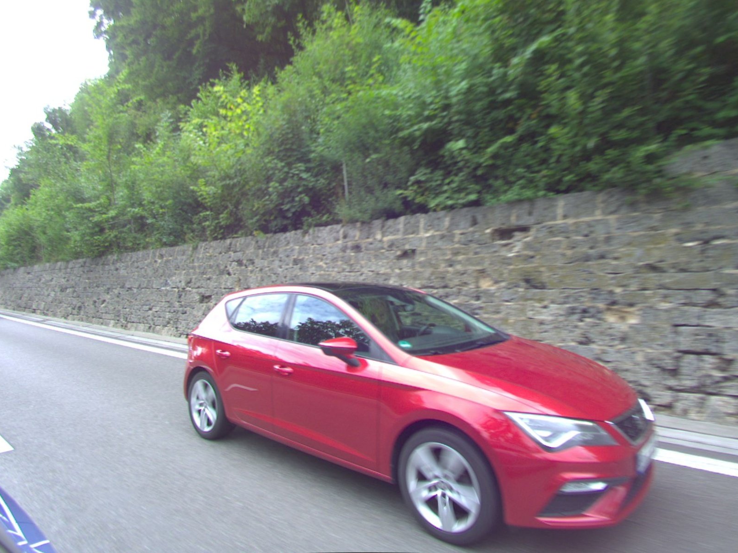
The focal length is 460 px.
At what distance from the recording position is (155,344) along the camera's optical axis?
11555mm

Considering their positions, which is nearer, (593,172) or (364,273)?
(593,172)

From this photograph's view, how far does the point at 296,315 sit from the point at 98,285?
13803mm

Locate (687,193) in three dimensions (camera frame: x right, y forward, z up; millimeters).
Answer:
(3373, 4882, 856)

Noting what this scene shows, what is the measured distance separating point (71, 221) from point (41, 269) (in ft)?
14.2

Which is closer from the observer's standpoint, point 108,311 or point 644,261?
point 644,261

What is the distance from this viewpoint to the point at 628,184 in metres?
5.48

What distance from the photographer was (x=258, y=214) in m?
10.7

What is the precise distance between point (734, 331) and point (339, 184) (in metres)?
6.62

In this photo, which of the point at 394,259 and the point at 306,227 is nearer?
the point at 394,259

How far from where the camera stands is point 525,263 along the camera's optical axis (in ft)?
19.7

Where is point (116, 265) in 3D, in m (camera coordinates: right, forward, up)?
(-8.61, 15.70, 0.37)

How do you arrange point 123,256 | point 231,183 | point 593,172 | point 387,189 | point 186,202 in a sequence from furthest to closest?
point 123,256, point 186,202, point 231,183, point 387,189, point 593,172

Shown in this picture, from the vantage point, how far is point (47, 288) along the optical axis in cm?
2112

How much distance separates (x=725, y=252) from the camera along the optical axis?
183 inches

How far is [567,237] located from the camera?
18.9 feet

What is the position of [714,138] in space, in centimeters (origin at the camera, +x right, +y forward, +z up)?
(334, 446, 130)

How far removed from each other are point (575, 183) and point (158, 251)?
11680mm

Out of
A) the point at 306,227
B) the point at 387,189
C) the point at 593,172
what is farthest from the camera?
the point at 306,227

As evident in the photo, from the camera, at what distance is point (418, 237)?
7.21 metres

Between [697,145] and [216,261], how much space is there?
380 inches

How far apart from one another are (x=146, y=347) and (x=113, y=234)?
26.1 ft

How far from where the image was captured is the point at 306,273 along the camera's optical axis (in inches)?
347
